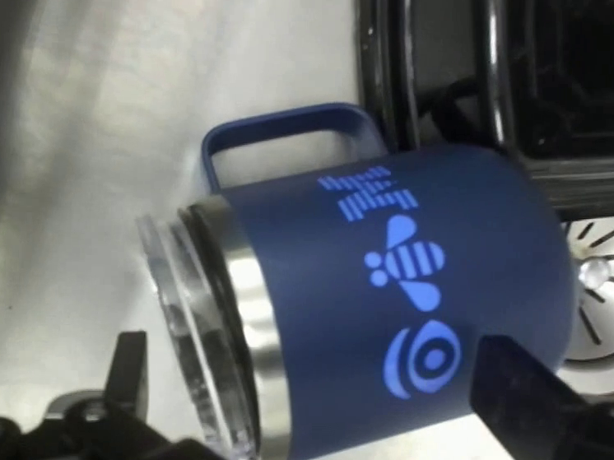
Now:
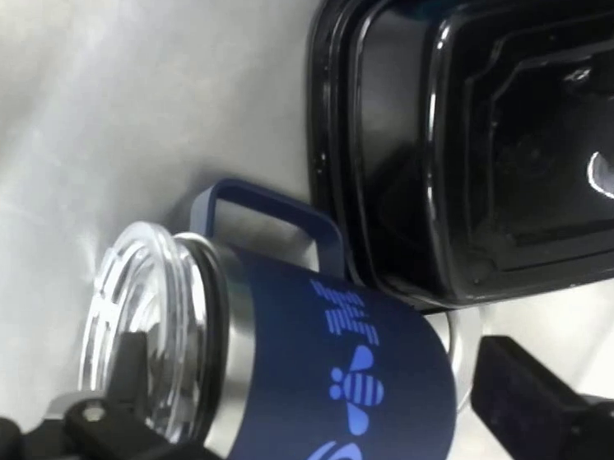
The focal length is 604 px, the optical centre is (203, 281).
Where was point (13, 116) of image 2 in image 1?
[205, 81]
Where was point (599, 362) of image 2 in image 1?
out of view
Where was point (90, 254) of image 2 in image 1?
hidden
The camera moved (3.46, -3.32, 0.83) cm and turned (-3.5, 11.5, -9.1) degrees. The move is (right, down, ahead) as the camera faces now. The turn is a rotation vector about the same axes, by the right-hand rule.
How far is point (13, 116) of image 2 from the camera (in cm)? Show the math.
Same point in image 1: (205, 81)
Lens distortion: small
Without the rotation = (205, 81) rotated by (3.5, -11.5, 9.1) degrees = (118, 29)
Parallax in x = 118 − 13 = 105 px
Pixels from centre = 118 − 203 = -85 px
Depth = (focal length × move right − pixels from centre × move ahead) / parallax = (604 × 3.46 − (-85) × 0.83) / 105 = (2089.84 − (-70.55)) / 105 = 2160.39 / 105 = 20.6 cm
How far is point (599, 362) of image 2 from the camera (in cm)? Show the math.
Same point in image 1: out of view, so can't triangulate
Estimated depth ≈ 33.8 cm
